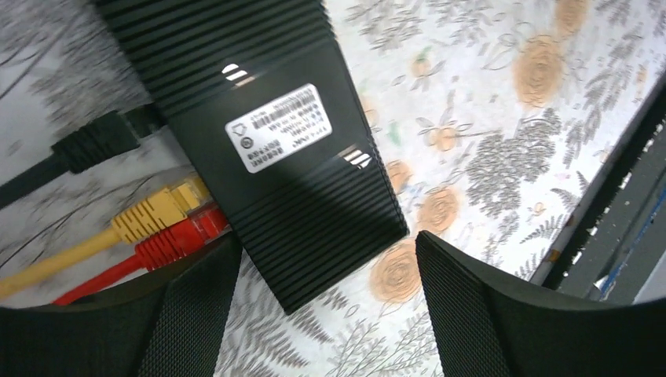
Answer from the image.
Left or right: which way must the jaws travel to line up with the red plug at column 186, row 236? Left.
